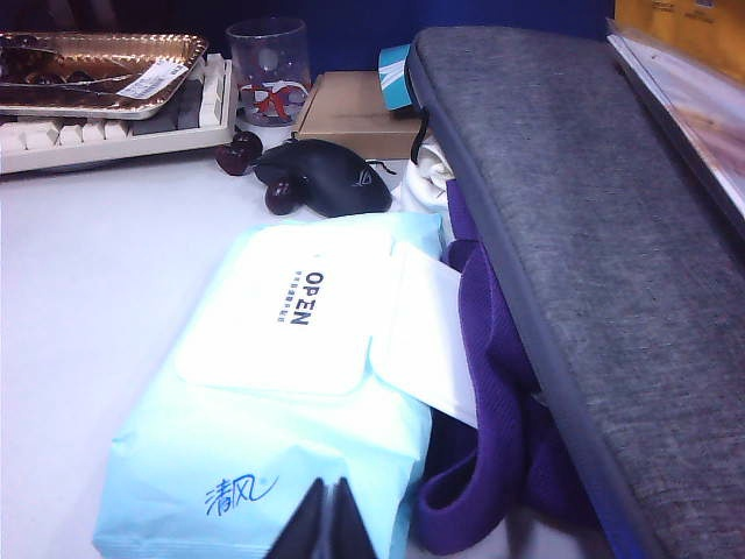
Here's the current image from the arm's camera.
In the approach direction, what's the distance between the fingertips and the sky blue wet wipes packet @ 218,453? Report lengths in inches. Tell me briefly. Approximately 2.4 inches.
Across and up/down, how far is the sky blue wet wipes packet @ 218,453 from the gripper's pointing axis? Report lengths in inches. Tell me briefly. You'd move 1.9 inches left and 2.6 inches down.
